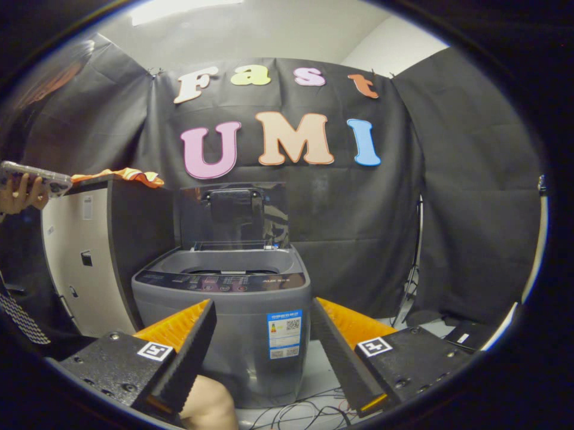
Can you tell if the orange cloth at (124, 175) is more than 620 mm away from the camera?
no
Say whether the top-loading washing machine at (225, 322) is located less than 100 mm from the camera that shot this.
no
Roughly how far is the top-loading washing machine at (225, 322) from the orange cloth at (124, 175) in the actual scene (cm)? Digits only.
40.3
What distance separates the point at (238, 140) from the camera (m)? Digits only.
0.780
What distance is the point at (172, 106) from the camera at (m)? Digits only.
0.778
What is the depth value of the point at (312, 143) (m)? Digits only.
0.791
